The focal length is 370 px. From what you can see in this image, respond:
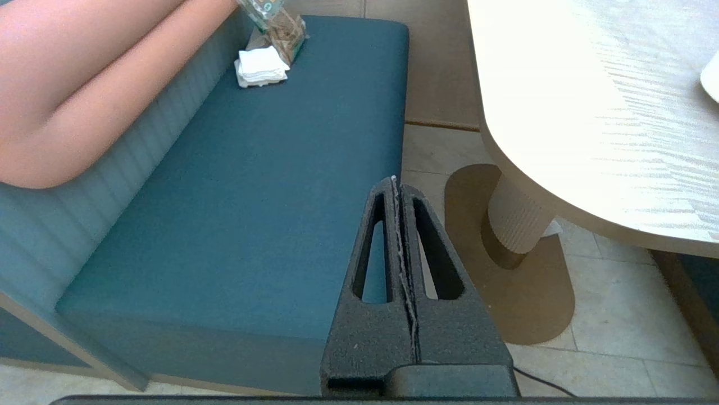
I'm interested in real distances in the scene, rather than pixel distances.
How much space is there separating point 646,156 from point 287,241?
523 millimetres

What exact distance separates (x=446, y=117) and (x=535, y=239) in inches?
33.46

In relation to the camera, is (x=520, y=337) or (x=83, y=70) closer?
(x=83, y=70)

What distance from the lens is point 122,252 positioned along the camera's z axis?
2.049ft

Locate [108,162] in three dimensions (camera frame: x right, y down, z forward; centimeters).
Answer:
(-43.0, -7.9, 62.3)

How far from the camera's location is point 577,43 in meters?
0.575

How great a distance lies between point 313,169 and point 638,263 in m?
1.134

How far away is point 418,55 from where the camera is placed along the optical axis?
4.837 feet

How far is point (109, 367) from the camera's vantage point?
71.3 centimetres

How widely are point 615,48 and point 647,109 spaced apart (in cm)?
17.9

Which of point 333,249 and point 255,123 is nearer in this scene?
point 333,249

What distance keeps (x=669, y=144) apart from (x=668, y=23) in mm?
404

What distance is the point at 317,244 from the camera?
652 millimetres

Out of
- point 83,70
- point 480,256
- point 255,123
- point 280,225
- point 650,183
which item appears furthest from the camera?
point 480,256

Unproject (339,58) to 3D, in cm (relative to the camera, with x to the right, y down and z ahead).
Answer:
(-6.1, -45.3, 110.2)

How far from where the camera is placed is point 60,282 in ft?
1.862

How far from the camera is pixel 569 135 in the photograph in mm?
411

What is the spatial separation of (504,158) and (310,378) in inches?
21.34

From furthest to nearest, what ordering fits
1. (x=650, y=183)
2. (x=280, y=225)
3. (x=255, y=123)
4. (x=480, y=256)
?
(x=480, y=256) → (x=255, y=123) → (x=280, y=225) → (x=650, y=183)

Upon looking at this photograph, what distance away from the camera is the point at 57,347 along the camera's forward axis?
699 millimetres

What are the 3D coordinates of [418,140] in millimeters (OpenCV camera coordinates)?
(260, -297, 1616)

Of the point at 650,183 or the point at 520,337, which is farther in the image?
the point at 520,337

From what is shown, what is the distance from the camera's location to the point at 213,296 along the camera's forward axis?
581 millimetres
